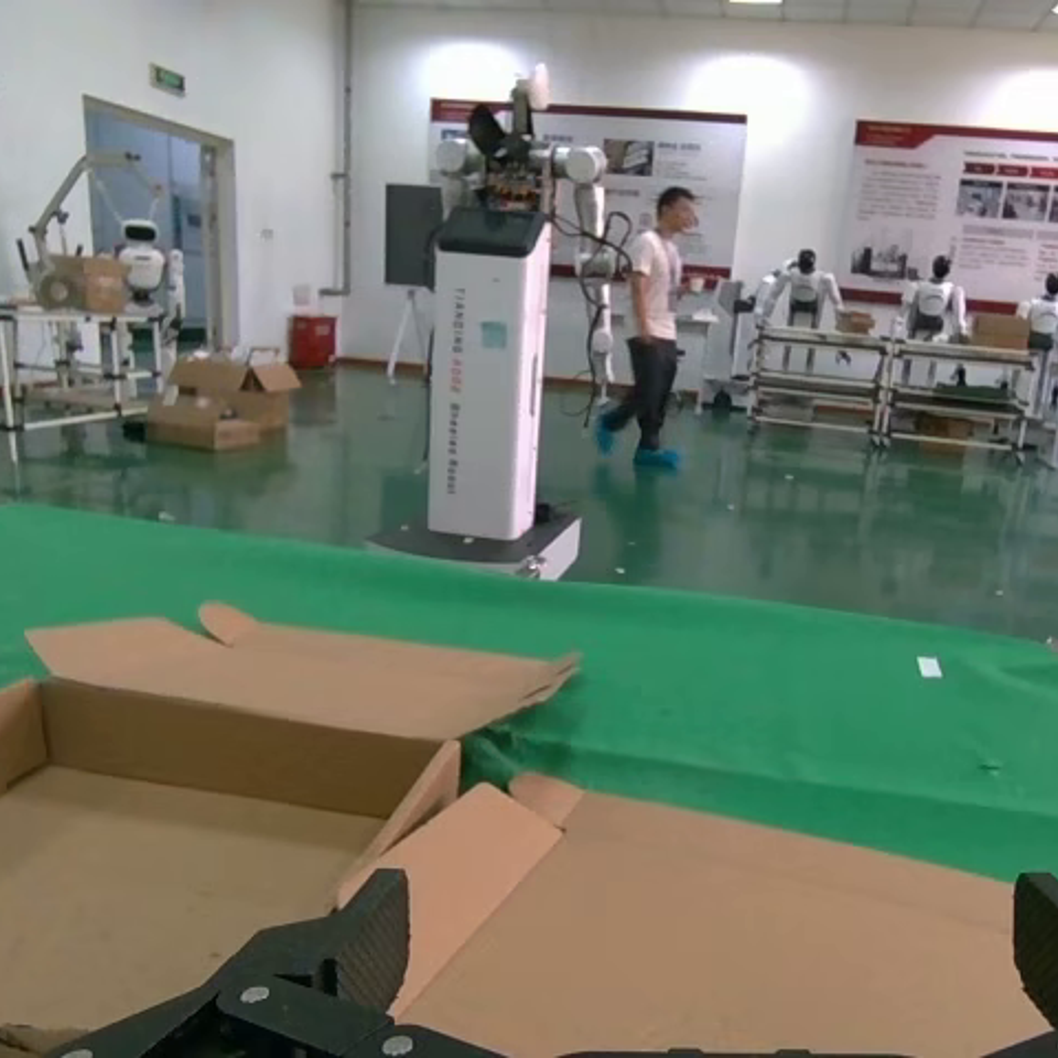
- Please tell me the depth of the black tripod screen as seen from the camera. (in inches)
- around 261.9 inches
